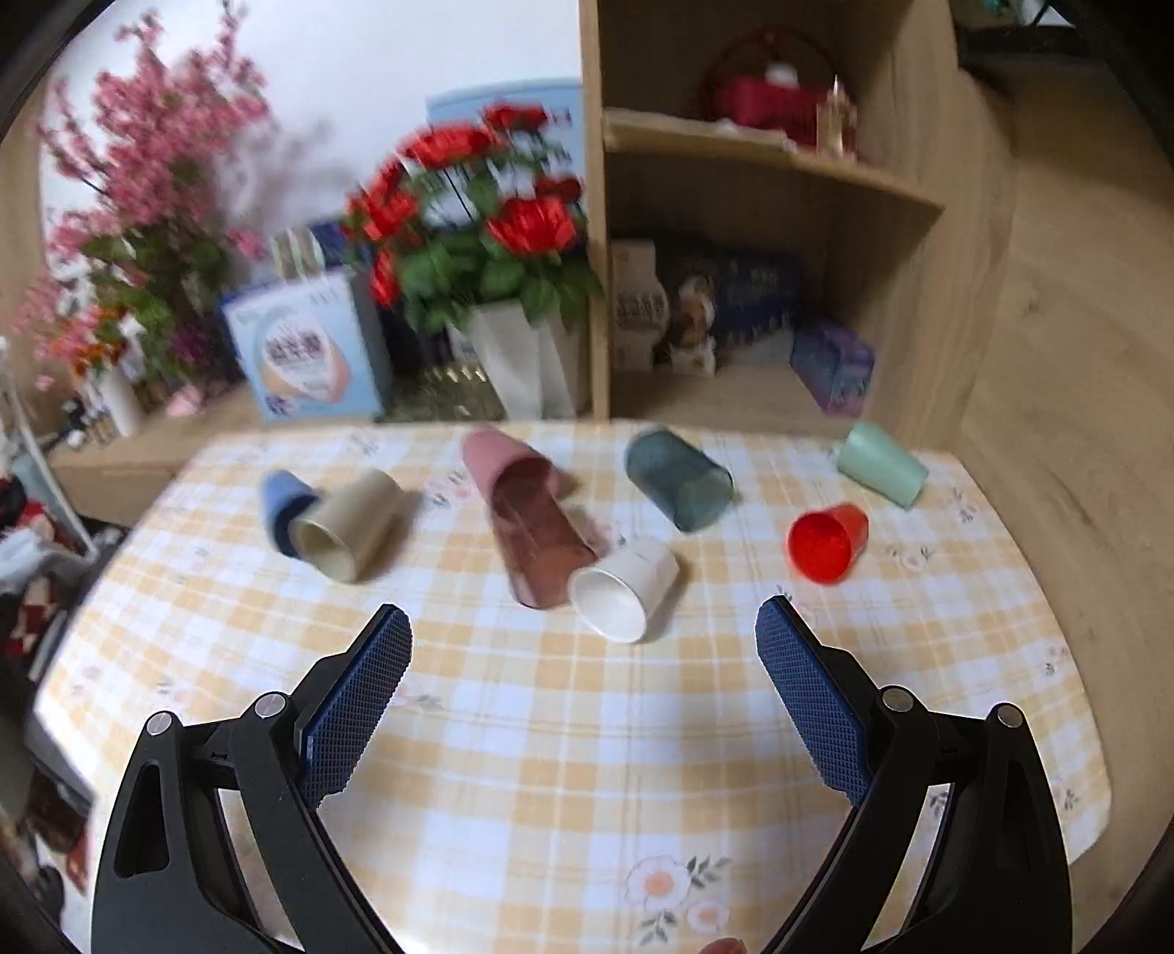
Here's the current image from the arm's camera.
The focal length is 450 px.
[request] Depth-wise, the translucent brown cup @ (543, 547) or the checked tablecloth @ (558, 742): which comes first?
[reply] Should be the checked tablecloth.
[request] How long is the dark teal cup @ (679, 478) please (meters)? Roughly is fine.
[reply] Roughly 0.11 m.
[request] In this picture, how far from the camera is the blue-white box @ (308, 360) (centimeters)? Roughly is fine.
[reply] That's 62 cm.
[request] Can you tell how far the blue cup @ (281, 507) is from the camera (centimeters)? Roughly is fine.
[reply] Depth: 36 cm.
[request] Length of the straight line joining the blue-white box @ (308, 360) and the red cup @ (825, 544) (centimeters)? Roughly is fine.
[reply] Estimated: 75 cm.
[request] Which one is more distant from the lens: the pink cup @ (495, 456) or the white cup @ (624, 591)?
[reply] I think the pink cup.
